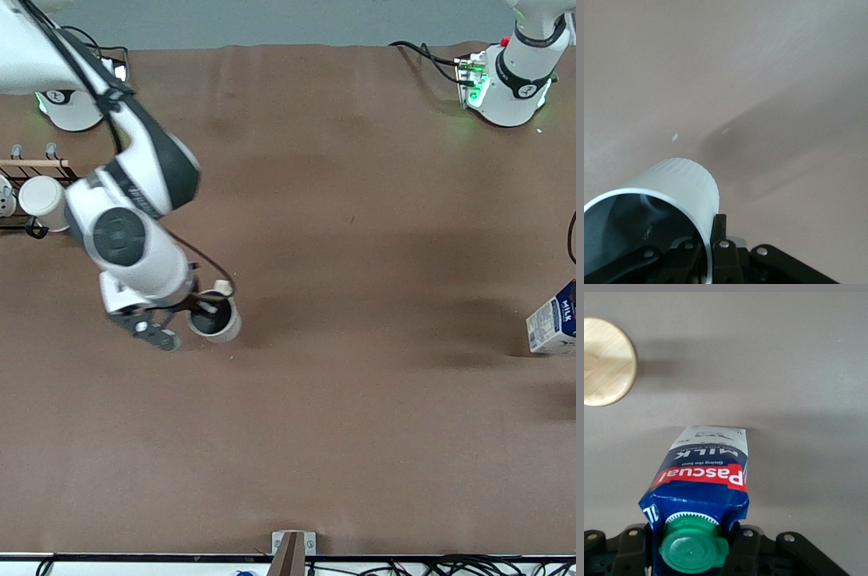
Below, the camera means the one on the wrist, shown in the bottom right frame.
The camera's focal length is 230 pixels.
The range from the camera to the milk seen at <705, 481> is 13 centimeters.
By my estimate, the surface at <777, 471> is 36 centimeters from the camera.
By my estimate, the surface at <763, 339> is 34 centimeters from the camera.
Along the camera's viewing axis, the surface at <648, 348> is 33 centimeters out.
The distance separating the milk seen at <705, 481> and the surface at <648, 348> is roughly 28 centimeters.
The camera's distance to the surface at <719, 452> comes out to 17 centimeters.
Looking through the camera, the surface at <863, 556> is about 38 centimeters away.
